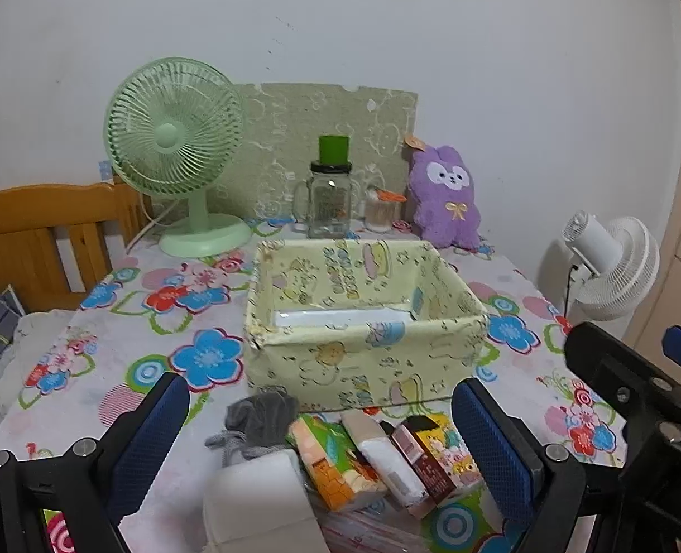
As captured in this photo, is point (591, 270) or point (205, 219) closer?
point (205, 219)

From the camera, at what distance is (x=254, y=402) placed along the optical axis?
0.764ft

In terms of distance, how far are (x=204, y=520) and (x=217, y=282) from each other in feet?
1.144

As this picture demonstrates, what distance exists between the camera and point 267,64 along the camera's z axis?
0.558 metres

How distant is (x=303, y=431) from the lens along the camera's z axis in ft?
0.706

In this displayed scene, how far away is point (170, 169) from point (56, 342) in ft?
0.926

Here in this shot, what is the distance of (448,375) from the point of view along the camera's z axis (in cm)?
28.4

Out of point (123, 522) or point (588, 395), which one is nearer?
point (123, 522)

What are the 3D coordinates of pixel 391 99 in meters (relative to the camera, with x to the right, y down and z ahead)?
(0.106, -0.355, 0.622)

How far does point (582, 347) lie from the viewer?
0.096 m

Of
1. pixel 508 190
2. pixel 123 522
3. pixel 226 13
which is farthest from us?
pixel 508 190

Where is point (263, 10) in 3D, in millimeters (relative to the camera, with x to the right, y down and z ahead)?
(-136, -510, 499)

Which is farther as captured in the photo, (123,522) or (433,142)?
(433,142)

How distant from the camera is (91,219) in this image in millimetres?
609

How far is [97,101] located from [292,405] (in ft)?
2.357

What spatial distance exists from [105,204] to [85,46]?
370 millimetres

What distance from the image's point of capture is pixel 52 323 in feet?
1.521

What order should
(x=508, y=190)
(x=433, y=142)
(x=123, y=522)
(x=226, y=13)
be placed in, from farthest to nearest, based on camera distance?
(x=508, y=190) → (x=433, y=142) → (x=226, y=13) → (x=123, y=522)

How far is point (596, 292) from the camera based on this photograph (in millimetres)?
666

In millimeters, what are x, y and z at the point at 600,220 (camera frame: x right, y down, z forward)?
(796, -171, 818)

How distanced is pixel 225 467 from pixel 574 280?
835 mm

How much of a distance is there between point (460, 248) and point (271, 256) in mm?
407

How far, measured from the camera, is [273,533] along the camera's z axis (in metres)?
0.158
